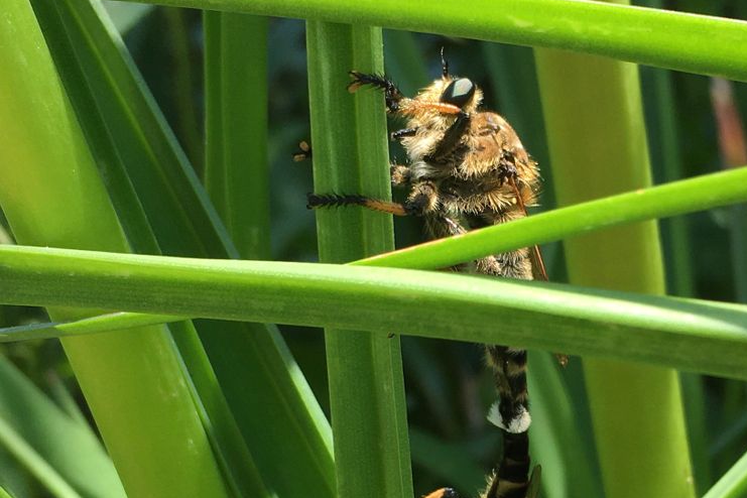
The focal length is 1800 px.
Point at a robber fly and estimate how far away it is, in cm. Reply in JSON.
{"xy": [461, 194], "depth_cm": 14.4}
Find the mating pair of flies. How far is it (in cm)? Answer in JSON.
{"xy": [458, 204], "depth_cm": 14.3}
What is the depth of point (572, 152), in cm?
11.7
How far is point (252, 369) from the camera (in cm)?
10.7
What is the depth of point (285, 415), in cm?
10.8
